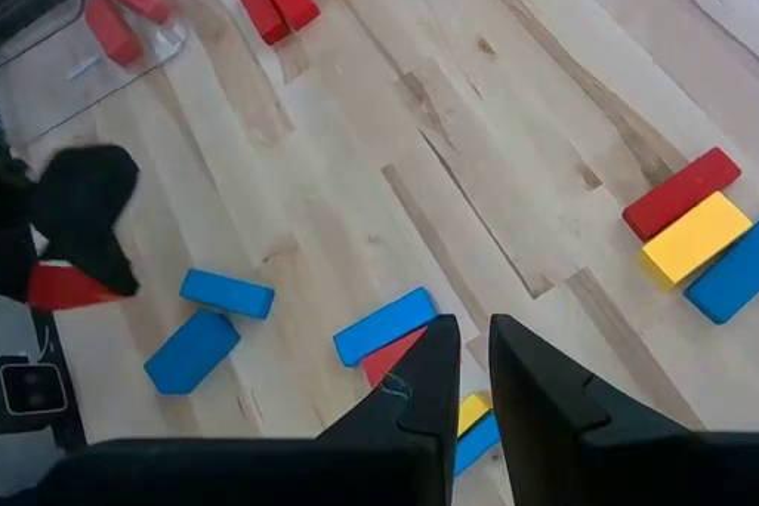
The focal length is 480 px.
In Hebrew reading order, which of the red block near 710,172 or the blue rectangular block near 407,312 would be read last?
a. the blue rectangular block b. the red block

a

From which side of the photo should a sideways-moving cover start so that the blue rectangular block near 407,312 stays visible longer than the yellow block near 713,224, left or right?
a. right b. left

a

